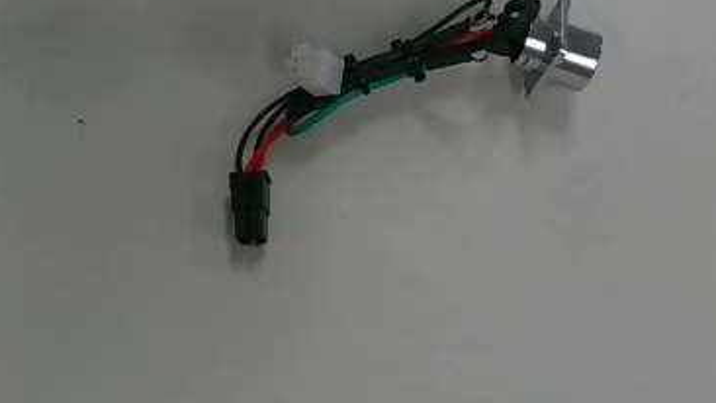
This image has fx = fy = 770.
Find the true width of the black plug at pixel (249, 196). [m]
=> 0.014 meters
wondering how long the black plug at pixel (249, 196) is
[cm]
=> 2.6 centimeters
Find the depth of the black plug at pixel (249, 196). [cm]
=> 28.5 centimeters
